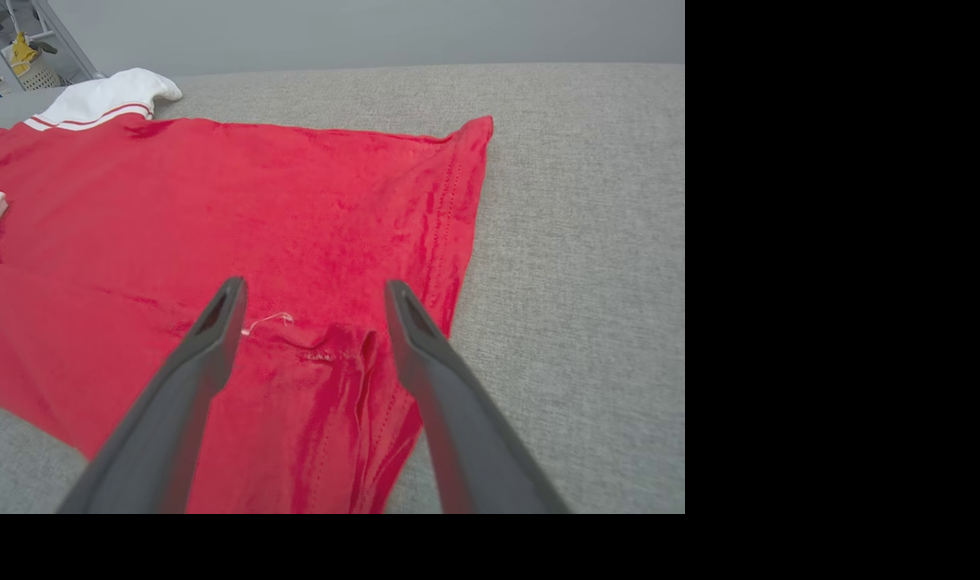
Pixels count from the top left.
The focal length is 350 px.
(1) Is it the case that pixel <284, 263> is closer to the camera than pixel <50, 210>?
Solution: Yes
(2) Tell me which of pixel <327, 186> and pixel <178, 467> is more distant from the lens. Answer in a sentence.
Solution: Pixel <327, 186> is more distant.
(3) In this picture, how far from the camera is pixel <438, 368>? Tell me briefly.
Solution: Estimated at 8.0 cm.
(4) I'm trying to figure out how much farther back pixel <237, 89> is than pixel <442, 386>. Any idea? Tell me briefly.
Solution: Roughly 23.8 cm.
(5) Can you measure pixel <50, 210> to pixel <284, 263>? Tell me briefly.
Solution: Around 20.9 cm, point to point.
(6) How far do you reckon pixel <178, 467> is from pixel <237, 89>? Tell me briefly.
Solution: Straight line: 32.7 cm.
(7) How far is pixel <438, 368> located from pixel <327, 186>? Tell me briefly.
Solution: Best guess: 15.5 cm.
